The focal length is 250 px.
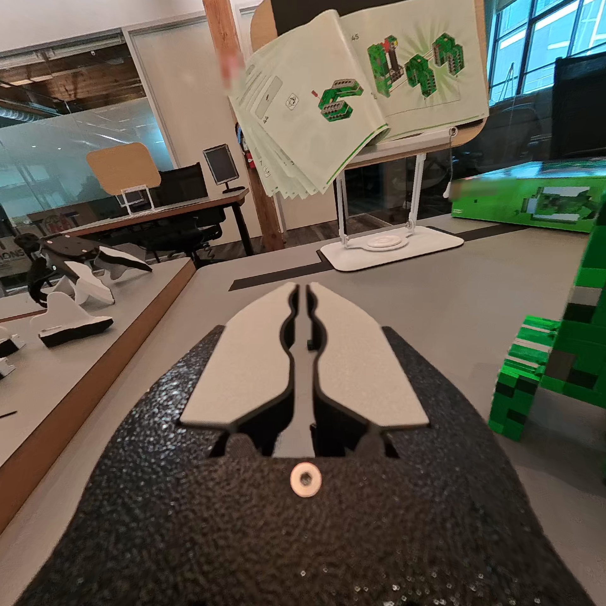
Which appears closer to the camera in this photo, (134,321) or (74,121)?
(134,321)

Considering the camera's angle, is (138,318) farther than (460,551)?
Yes

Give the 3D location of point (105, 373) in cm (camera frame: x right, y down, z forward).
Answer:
(-20.6, 7.4, 26.5)

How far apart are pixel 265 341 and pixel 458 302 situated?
0.895ft

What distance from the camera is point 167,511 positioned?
4.5 cm

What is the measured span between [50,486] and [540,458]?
31.8 cm

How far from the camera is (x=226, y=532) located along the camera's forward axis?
43 millimetres

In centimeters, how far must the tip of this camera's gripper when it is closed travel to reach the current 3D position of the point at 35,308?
56.6

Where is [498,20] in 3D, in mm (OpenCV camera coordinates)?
(3205, -4633, 4168)

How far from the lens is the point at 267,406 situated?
0.067 m

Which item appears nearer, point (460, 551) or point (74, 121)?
point (460, 551)

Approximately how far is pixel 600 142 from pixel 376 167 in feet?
10.045

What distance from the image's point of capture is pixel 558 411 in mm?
162

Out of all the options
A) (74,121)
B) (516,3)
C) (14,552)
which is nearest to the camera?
(14,552)

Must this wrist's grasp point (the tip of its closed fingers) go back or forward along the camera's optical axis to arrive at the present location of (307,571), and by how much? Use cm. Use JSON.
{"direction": "back", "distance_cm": 10.5}

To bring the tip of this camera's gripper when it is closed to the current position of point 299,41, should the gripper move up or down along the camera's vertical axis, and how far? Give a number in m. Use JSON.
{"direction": "up", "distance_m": 0.341}

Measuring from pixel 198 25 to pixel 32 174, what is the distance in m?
2.731

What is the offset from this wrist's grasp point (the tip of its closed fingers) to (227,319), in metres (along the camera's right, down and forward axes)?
(-0.104, 0.032, 0.205)

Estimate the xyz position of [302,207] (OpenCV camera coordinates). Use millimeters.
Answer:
(-2, -1404, 3751)

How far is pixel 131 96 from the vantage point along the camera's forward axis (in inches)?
118.42

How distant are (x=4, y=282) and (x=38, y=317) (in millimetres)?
5498

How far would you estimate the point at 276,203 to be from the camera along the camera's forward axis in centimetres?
361.4

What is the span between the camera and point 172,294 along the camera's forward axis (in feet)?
1.459

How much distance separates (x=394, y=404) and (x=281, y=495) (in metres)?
0.036

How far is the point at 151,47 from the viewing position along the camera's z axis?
2768mm

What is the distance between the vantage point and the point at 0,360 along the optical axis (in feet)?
0.875

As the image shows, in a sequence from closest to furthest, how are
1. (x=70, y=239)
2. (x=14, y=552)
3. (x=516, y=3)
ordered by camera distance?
1. (x=14, y=552)
2. (x=70, y=239)
3. (x=516, y=3)
